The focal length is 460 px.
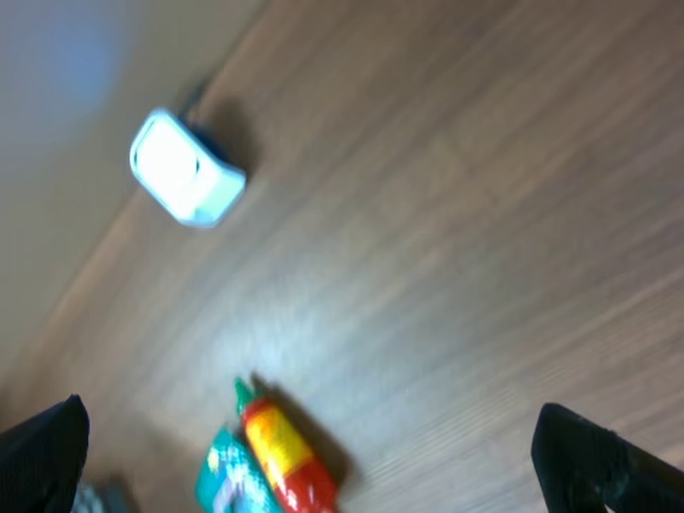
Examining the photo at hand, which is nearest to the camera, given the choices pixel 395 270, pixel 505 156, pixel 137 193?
pixel 505 156

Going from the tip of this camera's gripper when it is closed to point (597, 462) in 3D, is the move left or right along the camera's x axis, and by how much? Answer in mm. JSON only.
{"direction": "right", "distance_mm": 48}

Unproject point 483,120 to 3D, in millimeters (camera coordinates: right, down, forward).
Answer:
(134, -129, 448)

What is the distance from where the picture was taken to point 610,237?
399 millimetres

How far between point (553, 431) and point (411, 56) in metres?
0.462

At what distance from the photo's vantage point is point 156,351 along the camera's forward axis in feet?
2.230

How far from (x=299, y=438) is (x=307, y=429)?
0.078 ft

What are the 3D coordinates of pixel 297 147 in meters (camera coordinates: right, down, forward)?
(-0.055, -0.131, 0.553)

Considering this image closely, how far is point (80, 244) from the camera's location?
0.723 meters

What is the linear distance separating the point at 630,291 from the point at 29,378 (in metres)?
1.000

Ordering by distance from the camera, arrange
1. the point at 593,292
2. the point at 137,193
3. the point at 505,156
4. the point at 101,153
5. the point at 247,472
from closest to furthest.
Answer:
the point at 593,292, the point at 505,156, the point at 247,472, the point at 101,153, the point at 137,193

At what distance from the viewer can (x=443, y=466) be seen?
18.48 inches

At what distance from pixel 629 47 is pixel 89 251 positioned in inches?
30.27

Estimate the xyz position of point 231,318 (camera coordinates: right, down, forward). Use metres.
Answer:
(-0.147, 0.082, 0.605)

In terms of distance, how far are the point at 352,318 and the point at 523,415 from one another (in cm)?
19.2

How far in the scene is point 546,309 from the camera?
423 mm

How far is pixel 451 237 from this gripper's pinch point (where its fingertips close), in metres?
0.390

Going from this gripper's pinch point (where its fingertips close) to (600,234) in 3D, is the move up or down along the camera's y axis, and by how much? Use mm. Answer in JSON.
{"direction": "up", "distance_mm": 53}

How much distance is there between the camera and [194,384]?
64.1 cm

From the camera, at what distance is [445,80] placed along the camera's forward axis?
18.33 inches

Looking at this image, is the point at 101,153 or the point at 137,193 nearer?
the point at 101,153

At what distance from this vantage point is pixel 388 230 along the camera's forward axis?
49.7 centimetres

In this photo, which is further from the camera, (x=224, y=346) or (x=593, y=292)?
(x=224, y=346)

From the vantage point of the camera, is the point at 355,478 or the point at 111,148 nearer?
the point at 355,478

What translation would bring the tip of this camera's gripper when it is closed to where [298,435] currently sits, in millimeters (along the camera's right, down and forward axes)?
(-44, 171, 434)

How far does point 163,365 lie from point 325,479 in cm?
31.4

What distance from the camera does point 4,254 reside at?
638 mm
